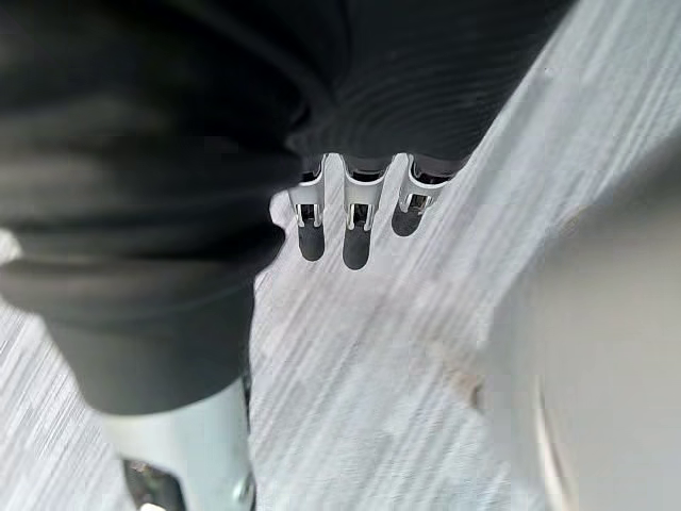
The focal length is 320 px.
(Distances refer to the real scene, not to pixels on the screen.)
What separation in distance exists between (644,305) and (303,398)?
0.542m

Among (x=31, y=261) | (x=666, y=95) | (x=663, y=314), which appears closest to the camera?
(x=31, y=261)

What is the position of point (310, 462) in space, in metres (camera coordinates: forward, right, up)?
(0.573, -0.041, -0.347)

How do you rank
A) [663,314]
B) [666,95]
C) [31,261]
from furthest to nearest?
1. [666,95]
2. [663,314]
3. [31,261]

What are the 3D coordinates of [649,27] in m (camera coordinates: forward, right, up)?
(0.494, 0.512, 0.390)

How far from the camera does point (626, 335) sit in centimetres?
17.0

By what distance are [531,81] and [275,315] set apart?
0.644 m

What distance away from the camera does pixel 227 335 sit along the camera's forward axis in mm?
60

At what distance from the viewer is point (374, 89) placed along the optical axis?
61 millimetres

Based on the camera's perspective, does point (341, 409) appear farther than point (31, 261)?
Yes

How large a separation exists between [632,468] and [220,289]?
24.2cm

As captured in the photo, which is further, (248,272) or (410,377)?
(410,377)

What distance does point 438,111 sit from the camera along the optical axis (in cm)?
6.7

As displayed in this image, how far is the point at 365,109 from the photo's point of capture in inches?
2.61

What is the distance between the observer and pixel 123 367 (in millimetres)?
50

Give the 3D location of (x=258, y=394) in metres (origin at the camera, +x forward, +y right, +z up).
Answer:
(0.649, -0.151, -0.255)

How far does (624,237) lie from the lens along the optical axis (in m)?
0.180

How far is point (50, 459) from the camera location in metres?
0.900

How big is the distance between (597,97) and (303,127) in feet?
2.187

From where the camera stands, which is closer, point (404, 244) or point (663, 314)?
point (663, 314)

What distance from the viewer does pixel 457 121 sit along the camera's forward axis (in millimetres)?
72

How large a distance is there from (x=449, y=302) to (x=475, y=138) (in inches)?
19.03

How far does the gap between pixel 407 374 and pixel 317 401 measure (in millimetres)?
176
